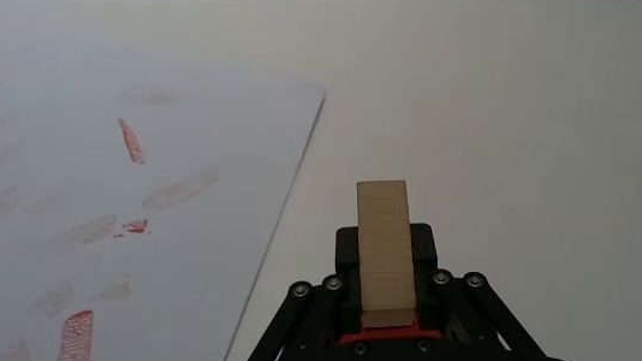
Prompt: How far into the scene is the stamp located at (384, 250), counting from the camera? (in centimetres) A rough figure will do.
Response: 16 centimetres

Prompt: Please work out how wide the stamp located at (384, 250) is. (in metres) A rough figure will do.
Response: 0.02 metres

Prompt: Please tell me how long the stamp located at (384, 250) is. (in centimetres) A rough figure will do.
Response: 5 centimetres

